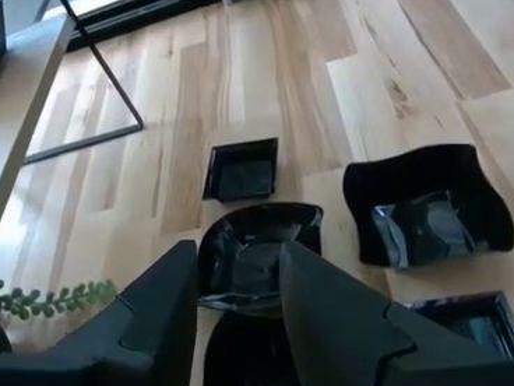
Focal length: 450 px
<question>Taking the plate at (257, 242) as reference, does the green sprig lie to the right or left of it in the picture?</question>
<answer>left</answer>
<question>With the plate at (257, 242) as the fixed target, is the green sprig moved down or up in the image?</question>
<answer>up</answer>
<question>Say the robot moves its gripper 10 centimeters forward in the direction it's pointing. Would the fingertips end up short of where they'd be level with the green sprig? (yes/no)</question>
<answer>yes</answer>
